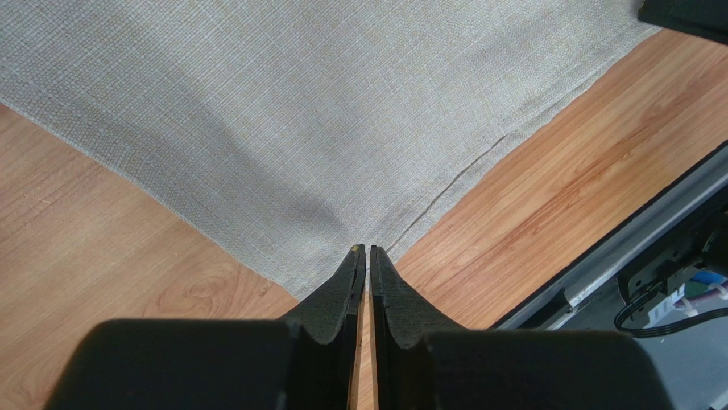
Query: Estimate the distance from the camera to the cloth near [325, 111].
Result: Approximately 14.9 centimetres.
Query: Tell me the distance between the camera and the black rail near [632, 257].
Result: Approximately 29.6 centimetres.
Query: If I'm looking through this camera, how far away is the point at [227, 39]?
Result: Approximately 12.6 centimetres.
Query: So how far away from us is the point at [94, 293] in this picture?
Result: Approximately 14.9 centimetres.
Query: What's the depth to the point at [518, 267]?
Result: Approximately 24.8 centimetres.
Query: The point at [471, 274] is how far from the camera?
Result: Approximately 23.3 centimetres.
